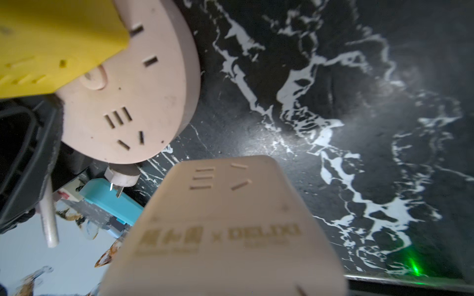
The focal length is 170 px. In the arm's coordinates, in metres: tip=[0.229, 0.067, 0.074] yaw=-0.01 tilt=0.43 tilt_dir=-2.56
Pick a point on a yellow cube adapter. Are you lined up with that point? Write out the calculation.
Yellow cube adapter: at (60, 36)
Spot straight below the gripper: (259, 164)
Offset right in the picture ≈ -0.068 m
Offset up in the picture ≈ 0.091 m
Picture right, in the arm's axes = (cos(yaw), sin(yaw)) = (cos(-0.01), sin(-0.01)) = (1.000, -0.010)
Picture up, in the arm's axes = (-sin(yaw), cos(yaw)) = (0.010, 1.000)
Move = offset right · picture right + offset up · picture up = -0.068 · (1.000, -0.010) + 0.091 · (0.010, 1.000) = (-0.067, 0.092) m
New position = tip + move = (0.229, 0.067) + (-0.067, 0.092) = (0.162, 0.159) m
Distance to move = √((-0.067)² + 0.092²) = 0.114 m
Lined up (within 0.02 m)? 0.114 ≥ 0.02, so no
